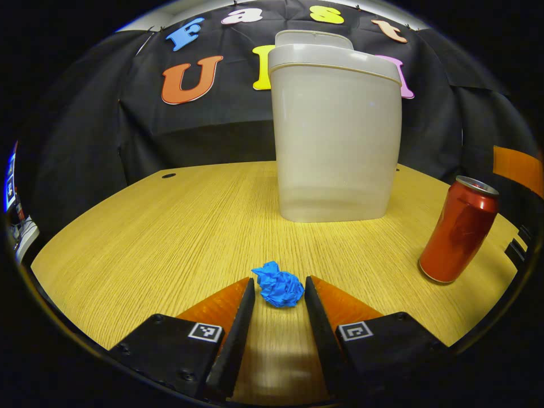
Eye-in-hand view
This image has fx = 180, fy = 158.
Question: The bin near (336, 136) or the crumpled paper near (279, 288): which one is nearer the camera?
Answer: the crumpled paper

